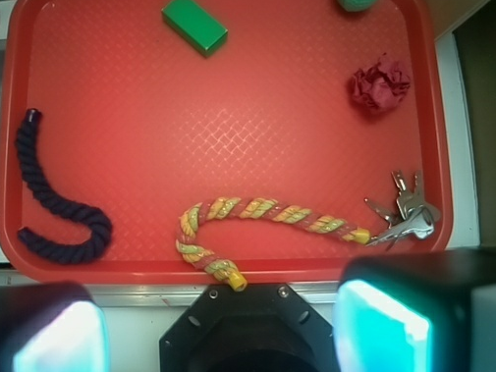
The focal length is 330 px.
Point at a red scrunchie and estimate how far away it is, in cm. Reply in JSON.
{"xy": [378, 85], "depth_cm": 28.5}
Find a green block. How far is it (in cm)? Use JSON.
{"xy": [194, 24], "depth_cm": 30.0}
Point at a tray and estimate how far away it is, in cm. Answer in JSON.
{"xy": [218, 127], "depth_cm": 30.1}
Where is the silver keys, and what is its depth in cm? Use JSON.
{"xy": [403, 214], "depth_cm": 29.1}
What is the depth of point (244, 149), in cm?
30.0
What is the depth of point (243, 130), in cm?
30.2
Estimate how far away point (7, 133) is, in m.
0.282
